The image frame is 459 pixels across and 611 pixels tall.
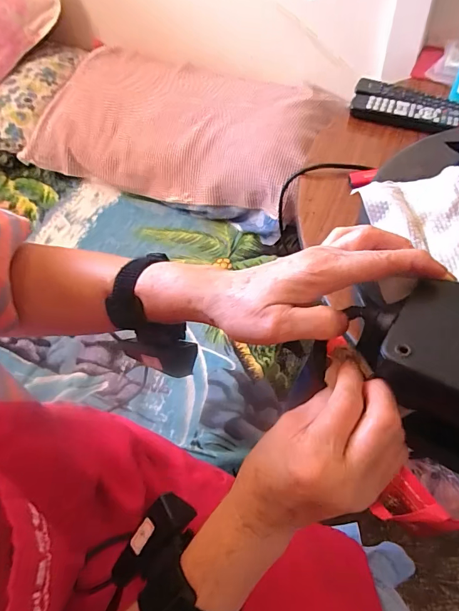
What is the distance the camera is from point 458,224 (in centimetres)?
29.6

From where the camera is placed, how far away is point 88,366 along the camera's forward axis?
738mm

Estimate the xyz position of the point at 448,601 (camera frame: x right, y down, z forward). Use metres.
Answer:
(0.513, 0.695, 0.774)

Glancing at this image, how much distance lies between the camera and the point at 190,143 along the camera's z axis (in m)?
0.90

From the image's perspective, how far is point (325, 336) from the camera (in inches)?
9.99

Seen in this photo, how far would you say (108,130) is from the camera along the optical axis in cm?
97.8

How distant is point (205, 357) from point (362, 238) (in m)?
0.47

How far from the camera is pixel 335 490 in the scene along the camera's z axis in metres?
0.21

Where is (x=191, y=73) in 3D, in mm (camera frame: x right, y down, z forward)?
(-67, -516, 979)

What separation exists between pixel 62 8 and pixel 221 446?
42.99 inches

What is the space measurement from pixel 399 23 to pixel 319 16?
172 mm

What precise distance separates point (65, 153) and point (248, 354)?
65.1cm

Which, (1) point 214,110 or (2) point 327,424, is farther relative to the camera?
(1) point 214,110

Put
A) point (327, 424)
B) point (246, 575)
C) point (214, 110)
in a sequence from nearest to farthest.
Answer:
point (327, 424)
point (246, 575)
point (214, 110)

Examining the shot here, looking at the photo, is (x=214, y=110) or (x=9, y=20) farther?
(x=9, y=20)

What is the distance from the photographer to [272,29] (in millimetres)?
902

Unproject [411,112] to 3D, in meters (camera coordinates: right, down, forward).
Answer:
(0.291, -0.293, 0.604)

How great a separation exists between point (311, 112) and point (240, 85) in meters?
0.20

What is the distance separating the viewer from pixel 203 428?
631 millimetres

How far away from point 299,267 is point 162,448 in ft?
1.05

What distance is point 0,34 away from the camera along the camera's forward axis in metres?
1.04

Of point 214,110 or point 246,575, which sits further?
point 214,110

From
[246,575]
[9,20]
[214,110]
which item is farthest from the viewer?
[9,20]
